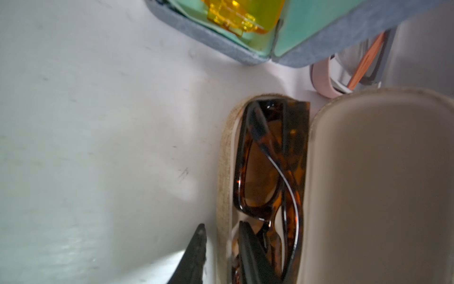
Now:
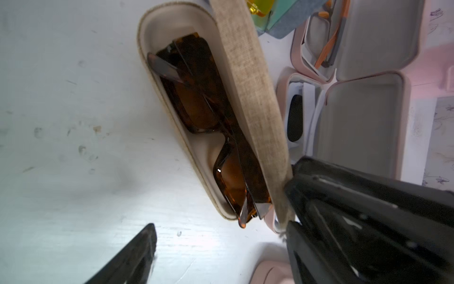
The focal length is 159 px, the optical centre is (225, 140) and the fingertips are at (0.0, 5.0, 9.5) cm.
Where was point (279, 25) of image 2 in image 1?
[296, 54]
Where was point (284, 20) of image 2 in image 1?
[308, 48]
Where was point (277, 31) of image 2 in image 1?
[293, 61]
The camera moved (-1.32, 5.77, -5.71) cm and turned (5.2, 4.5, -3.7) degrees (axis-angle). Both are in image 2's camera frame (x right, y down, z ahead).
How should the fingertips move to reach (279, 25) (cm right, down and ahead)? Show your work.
In image 1: (296, 54)
Lens distortion: small, but non-square pixels can throw off triangulation
Estimated depth ≈ 12.7 cm
Right of the camera ≈ 4.3 cm
Down from the camera ≈ -8.6 cm
Offset = (right, down, depth) - fingertips = (4.3, -8.6, 12.7) - (0.0, 5.0, 9.5) = (4.3, -13.6, 3.2) cm
Is that point where the fingertips would close? no
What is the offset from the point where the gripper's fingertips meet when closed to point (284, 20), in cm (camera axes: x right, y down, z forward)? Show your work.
In image 1: (308, 48)
Lens distortion: small, but non-square pixels can throw off triangulation
Estimated depth ≈ 12.1 cm
Right of the camera ≈ 4.5 cm
Down from the camera ≈ -8.5 cm
Offset = (right, down, depth) - fingertips = (4.5, -8.5, 12.1) - (0.0, 5.0, 9.5) = (4.5, -13.5, 2.6) cm
Is that point where the fingertips would close? no
